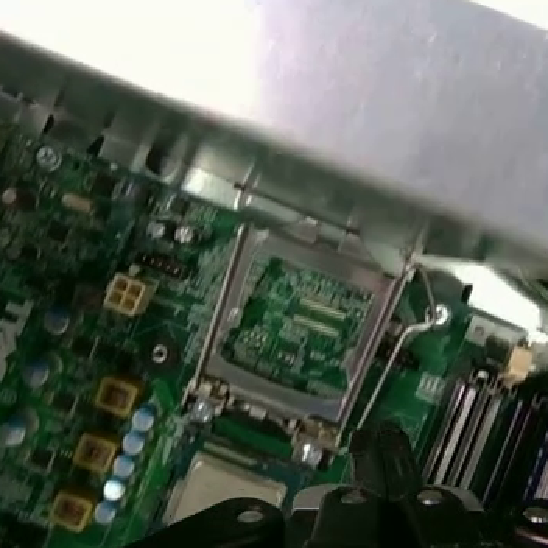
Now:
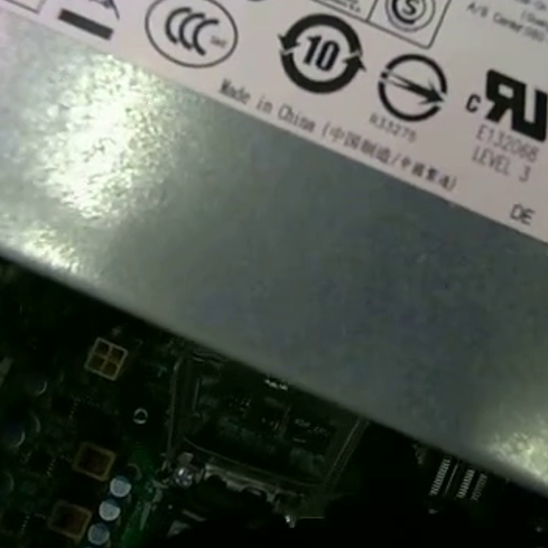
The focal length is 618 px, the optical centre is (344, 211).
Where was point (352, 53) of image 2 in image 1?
out of view
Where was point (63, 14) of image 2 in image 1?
out of view
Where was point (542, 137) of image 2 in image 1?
out of view
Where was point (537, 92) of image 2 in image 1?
out of view
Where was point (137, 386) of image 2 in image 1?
[155, 325]
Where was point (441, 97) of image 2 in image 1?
out of view
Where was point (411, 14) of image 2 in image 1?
out of view
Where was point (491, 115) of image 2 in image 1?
out of view
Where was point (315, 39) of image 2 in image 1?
out of view
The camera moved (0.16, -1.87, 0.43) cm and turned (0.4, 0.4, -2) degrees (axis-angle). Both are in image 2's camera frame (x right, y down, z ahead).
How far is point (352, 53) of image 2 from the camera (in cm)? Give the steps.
Same point in image 1: out of view, so can't triangulate
Depth by eye ≈ 5.2 cm
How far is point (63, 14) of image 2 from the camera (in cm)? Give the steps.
Same point in image 1: out of view, so can't triangulate
Depth by eye ≈ 5.1 cm
